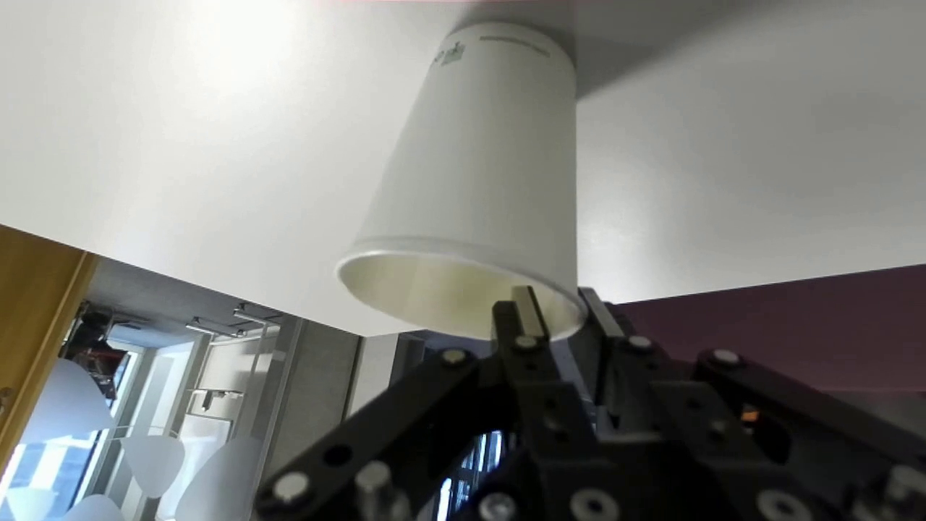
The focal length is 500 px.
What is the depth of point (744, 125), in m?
0.192
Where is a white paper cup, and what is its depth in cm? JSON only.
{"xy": [485, 158], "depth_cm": 14.0}
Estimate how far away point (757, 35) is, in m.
0.154
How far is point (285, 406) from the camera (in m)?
3.308
